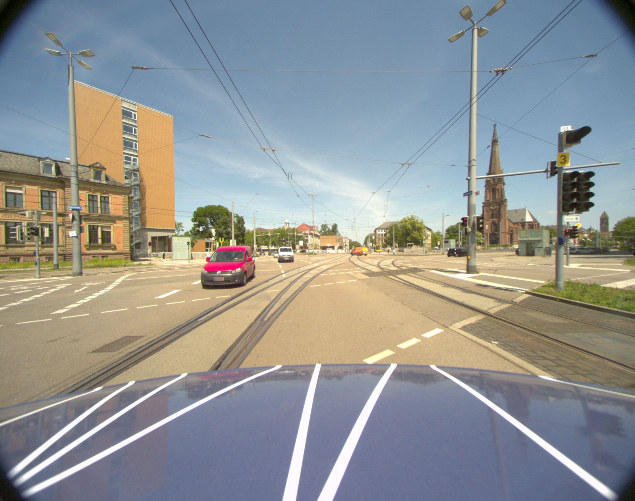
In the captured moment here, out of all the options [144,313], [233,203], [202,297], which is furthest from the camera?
[233,203]

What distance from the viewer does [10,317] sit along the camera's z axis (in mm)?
6276

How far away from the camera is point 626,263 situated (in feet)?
58.8

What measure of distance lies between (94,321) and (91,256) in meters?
34.3

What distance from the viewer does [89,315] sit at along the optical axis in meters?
6.17

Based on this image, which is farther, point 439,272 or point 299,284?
point 439,272

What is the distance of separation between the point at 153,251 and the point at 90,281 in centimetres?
5801

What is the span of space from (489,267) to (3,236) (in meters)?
50.3

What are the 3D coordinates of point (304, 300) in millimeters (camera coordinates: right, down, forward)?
(-461, 1580, 7417)

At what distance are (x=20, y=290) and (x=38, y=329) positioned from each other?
867 centimetres

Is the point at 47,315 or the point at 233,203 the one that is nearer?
the point at 47,315

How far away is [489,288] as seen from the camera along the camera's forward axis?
28.3 feet

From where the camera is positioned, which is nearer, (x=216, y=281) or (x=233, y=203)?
(x=216, y=281)

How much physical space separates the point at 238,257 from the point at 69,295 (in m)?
6.58

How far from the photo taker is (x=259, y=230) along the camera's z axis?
6287cm

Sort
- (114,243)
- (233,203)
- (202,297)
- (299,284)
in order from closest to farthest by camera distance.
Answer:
(202,297) < (299,284) < (114,243) < (233,203)

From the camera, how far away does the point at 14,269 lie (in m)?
22.2

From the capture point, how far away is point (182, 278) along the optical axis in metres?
13.0

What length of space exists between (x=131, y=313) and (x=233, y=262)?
229 inches

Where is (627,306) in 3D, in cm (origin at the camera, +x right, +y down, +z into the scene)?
(751, 130, 542)

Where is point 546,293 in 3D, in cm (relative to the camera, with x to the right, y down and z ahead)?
(732, 131, 718)

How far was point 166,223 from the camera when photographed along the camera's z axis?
59.0m

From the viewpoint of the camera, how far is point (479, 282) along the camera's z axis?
32.5 feet
